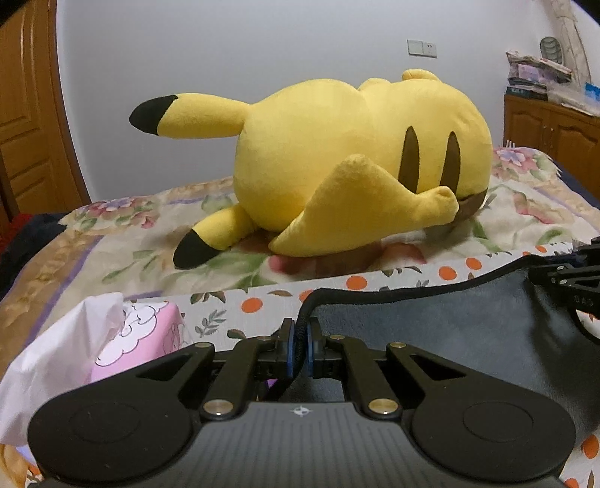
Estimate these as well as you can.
Give the pixel coordinates of a large yellow Pikachu plush. Don't guess: give "absent" if it isn't shown.

360,161

Estimate how far the spot at 148,83 lies from the spot at 483,62 in the physical scene. Reply in plain English.

I get 185.6 centimetres.

Where in the image do you see an orange-dotted cloth, and how far from the camera (in cm)? Don't guess: give "absent" if it isn't shown.

259,304, 26.9 centimetres

How far back from the lens is the floral bedspread at 124,244? Reply in plain English. Don't guess: give "absent" if it isn't shown.

The camera is 44.5 centimetres from the floral bedspread at 124,244.

